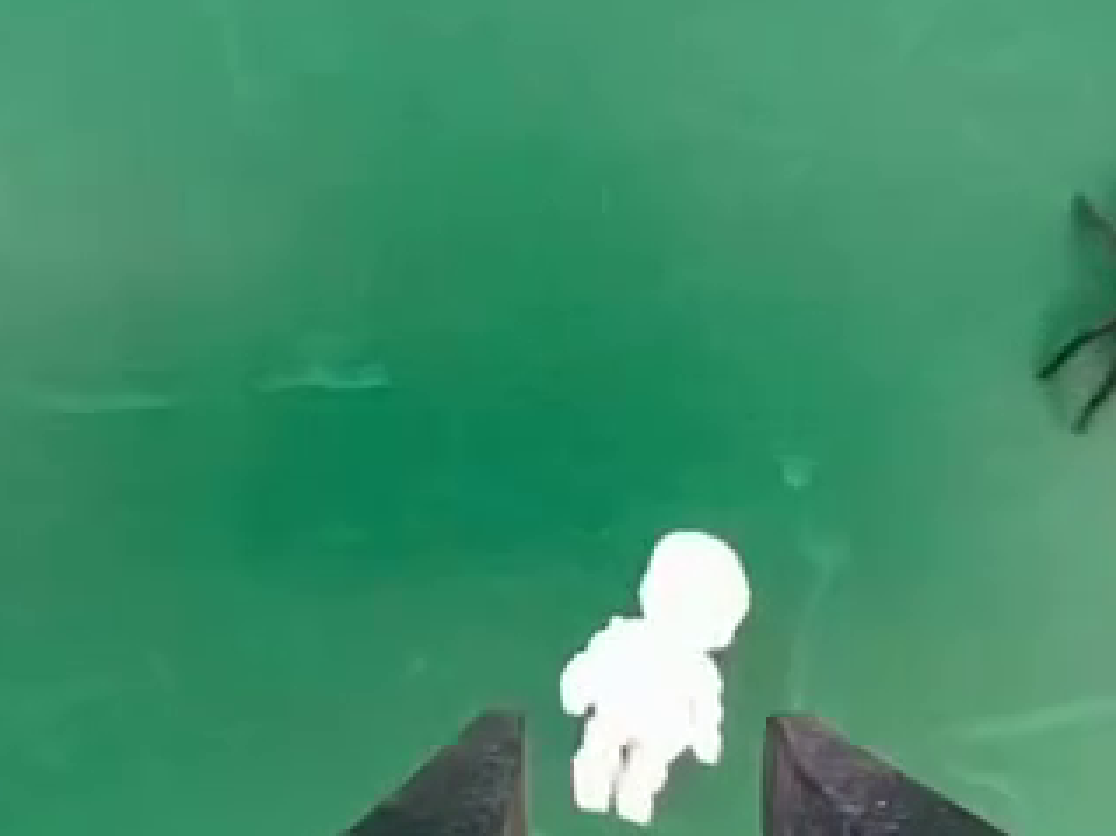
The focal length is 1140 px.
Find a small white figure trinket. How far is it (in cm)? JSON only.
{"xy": [652, 704], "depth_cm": 14.6}
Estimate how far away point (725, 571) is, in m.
0.14
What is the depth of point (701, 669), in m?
0.14
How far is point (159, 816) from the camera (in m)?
0.15
